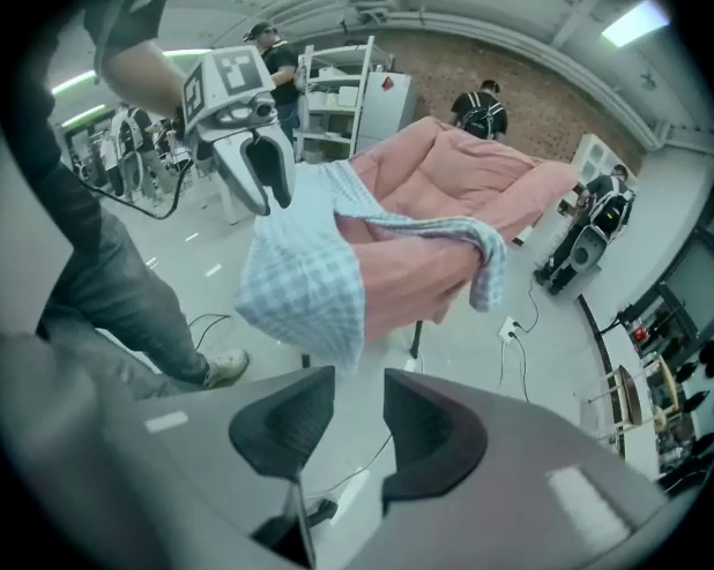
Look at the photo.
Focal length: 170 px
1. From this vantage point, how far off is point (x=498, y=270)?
24.0 cm
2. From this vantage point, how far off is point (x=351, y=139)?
191.9 cm
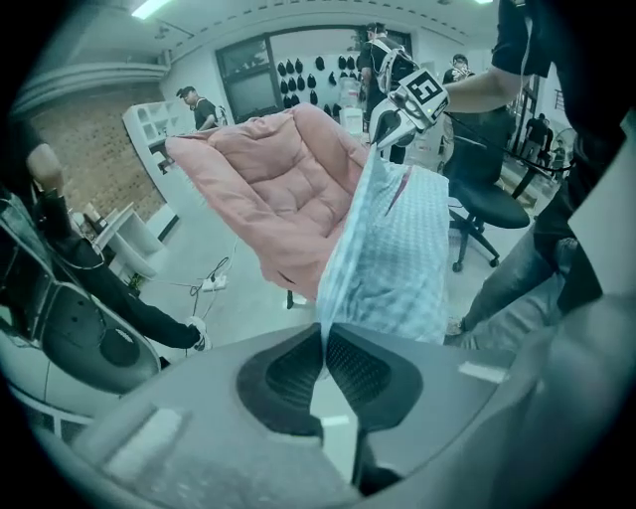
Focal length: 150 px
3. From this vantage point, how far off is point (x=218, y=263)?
113.3 cm
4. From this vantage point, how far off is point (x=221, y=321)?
81.5 cm
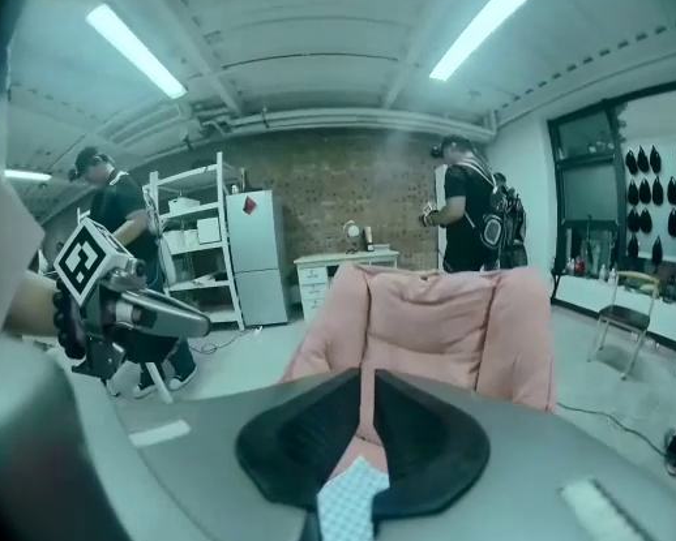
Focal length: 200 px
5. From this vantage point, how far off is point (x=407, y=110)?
229.7 cm
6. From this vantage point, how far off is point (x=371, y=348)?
56.9 cm
